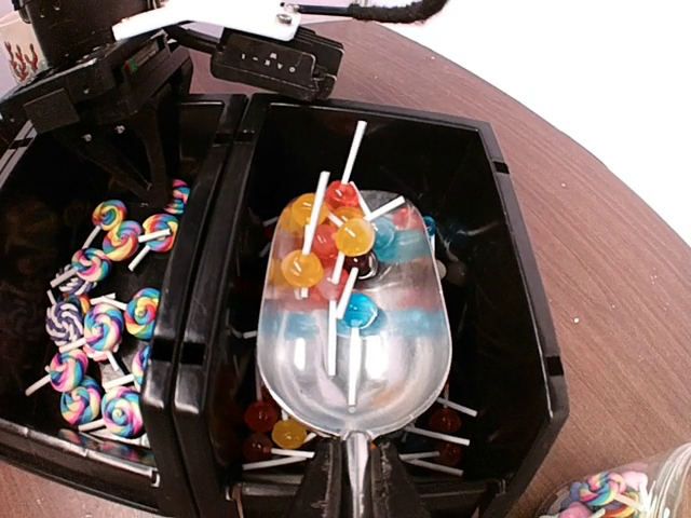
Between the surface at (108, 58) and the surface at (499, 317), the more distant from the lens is the surface at (499, 317).
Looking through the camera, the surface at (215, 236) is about 0.114 meters away.
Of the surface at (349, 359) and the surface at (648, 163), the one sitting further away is the surface at (648, 163).
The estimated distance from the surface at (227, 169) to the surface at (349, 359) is 0.084 meters.
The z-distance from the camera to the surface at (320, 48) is 0.140 meters.
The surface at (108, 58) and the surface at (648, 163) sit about 0.562 meters from each other.
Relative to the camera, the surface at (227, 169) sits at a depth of 0.133 meters.
